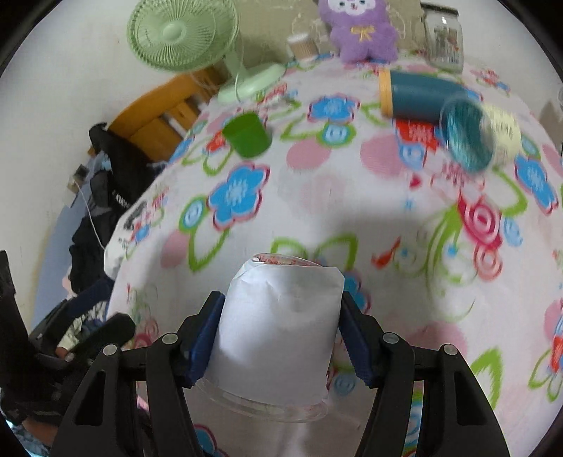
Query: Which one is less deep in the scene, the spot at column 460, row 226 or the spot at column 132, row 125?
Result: the spot at column 460, row 226
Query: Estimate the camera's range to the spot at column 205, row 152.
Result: about 32.9cm
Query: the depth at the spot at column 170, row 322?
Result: about 20.7cm
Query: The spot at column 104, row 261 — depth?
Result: about 48.9cm
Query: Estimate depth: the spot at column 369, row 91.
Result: about 24.4cm
